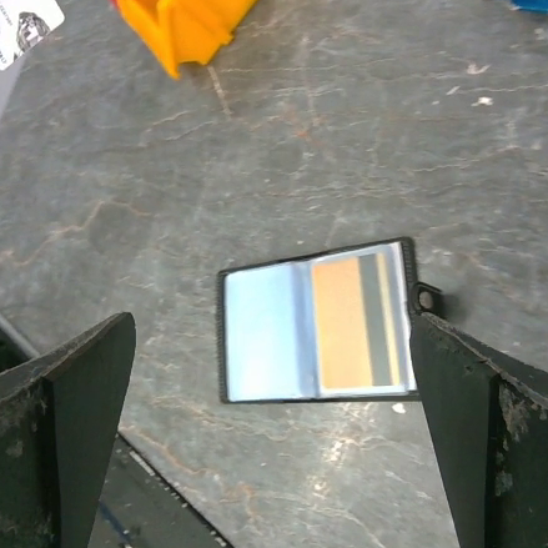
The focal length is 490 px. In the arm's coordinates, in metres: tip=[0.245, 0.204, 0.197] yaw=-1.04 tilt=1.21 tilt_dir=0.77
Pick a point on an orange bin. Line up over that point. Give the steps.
Orange bin: at (186, 10)
Spot straight below the gripper: (428, 361)
Offset right in the image ~ -0.152 m
Offset up in the image ~ 0.283 m
Image right, in the arm's axes = (cos(yaw), sin(yaw)) = (cos(-1.04), sin(-1.04)) = (0.506, -0.862)
Image up, in the arm's axes = (-sin(yaw), cos(yaw)) = (0.862, 0.506)
Move = offset right * image right + offset up * image up = -0.152 * (0.506, -0.862) + 0.283 * (0.862, 0.506) = (0.167, 0.274) m
New position = tip + move = (0.245, 0.204) + (0.167, 0.274) = (0.412, 0.478) m
Distance to move = sqrt(0.167**2 + 0.274**2) = 0.321 m
Already lined up (within 0.02 m)? 0.321 >= 0.02, so no
